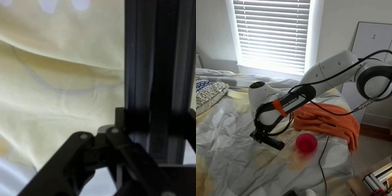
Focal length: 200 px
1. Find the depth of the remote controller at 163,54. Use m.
0.122 m.
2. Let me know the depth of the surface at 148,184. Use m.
0.071 m.
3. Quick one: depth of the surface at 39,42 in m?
0.180 m.
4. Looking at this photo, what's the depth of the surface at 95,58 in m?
0.185 m.
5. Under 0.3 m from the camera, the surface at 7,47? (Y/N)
Y.
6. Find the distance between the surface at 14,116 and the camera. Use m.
0.208 m.
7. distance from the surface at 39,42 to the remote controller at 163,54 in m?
0.110 m.
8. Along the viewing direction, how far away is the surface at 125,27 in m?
0.126 m.
